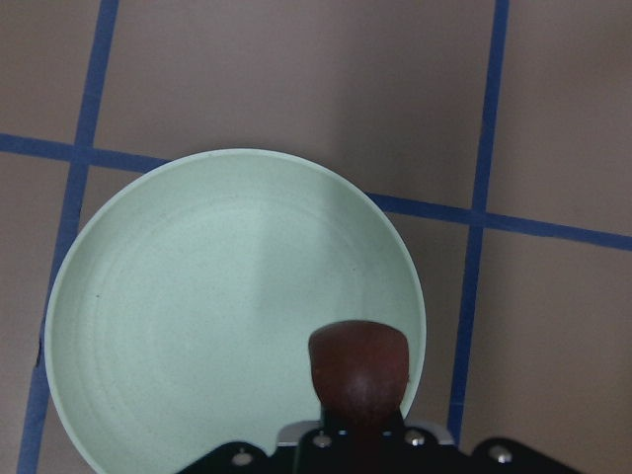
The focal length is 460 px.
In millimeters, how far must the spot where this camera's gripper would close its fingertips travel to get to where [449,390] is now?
147

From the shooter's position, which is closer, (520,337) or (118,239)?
(118,239)

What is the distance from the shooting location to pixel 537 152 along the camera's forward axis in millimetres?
300

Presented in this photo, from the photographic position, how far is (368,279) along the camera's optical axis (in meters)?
0.272

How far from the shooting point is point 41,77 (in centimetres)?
25.3

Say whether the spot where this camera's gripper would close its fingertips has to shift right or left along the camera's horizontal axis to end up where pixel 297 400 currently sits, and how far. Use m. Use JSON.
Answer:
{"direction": "left", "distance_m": 0.025}

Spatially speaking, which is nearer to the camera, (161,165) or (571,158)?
(161,165)

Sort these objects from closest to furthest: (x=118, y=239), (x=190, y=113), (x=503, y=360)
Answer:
(x=118, y=239) < (x=190, y=113) < (x=503, y=360)

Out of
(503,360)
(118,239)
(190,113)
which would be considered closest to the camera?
(118,239)

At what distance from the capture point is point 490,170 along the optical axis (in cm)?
29.4

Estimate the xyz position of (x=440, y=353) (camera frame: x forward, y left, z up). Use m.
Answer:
(0.285, -0.075, -0.073)

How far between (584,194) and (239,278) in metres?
0.233

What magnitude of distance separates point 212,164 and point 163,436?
152mm

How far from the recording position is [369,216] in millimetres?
258

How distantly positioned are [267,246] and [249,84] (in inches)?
3.82

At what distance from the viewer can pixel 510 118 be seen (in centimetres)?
29.8

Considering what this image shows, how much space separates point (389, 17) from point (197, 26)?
0.118m

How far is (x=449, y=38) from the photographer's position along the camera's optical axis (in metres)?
0.293

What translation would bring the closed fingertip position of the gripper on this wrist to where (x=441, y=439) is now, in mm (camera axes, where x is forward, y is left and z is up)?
(-38, -21, 4)

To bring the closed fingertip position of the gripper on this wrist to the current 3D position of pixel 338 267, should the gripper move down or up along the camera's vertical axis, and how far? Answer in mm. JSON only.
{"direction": "up", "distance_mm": 40}

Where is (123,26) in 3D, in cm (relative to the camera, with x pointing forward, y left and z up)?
(26.1, 11.2, 12.0)

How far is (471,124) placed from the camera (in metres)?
0.293

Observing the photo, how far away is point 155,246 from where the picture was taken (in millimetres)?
254

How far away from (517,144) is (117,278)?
25.9 cm

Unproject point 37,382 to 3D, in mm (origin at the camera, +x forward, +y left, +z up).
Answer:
(247, 154, -80)

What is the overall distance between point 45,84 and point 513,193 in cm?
28.7
